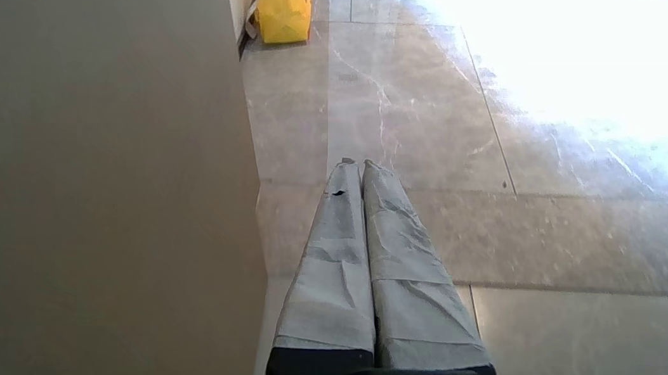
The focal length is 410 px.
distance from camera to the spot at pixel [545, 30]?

1596 mm

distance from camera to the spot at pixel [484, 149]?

1138 mm

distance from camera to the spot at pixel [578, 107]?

1276 mm

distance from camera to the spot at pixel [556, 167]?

1099 mm

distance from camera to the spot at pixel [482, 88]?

1332 mm

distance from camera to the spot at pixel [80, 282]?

218 mm

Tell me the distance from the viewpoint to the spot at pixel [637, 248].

932 mm

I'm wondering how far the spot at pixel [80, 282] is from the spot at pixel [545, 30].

1791 mm

